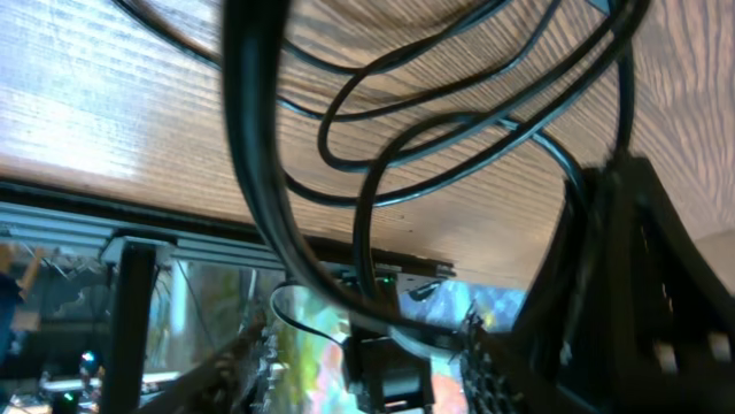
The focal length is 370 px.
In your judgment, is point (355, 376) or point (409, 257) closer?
point (355, 376)

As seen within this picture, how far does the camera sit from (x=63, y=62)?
0.172 metres

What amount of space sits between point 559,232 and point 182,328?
5.001ft

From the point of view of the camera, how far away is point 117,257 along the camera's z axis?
11.56 inches

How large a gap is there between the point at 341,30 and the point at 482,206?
25.7cm

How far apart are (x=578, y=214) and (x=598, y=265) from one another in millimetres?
20

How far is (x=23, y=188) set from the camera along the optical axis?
0.239m

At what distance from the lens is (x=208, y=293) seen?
4.997 feet

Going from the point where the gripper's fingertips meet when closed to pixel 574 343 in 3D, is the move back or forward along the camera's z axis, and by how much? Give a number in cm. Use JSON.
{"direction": "forward", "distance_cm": 1.9}

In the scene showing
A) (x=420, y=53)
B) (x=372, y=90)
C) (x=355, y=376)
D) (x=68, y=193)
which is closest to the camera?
(x=420, y=53)

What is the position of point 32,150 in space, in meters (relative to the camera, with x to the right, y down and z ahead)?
(-0.198, -0.034, 0.218)

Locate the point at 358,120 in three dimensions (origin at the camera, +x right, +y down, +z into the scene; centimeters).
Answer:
(-0.6, -5.6, 23.8)

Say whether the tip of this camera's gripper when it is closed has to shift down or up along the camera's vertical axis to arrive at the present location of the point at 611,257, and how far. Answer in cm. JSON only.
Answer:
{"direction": "up", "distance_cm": 1.9}

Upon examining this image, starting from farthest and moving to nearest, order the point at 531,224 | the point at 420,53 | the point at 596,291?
the point at 531,224 → the point at 420,53 → the point at 596,291

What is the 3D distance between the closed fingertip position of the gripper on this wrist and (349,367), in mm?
302

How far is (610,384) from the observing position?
0.333ft

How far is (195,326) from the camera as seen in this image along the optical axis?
55.80 inches

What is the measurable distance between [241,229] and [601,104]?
11.92 inches

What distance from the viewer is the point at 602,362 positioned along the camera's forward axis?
0.345 ft

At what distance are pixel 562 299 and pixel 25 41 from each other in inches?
9.49

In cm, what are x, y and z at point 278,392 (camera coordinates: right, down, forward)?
(-36.7, 75.0, 151.0)

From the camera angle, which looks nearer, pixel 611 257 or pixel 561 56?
pixel 611 257

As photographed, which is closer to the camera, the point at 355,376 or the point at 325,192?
the point at 325,192

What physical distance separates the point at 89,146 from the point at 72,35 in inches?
3.22

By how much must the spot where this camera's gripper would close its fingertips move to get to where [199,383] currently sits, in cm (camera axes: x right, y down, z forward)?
(-2.7, -0.5, -3.4)

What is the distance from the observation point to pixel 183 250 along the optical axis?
1.049 feet

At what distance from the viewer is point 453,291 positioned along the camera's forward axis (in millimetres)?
1017
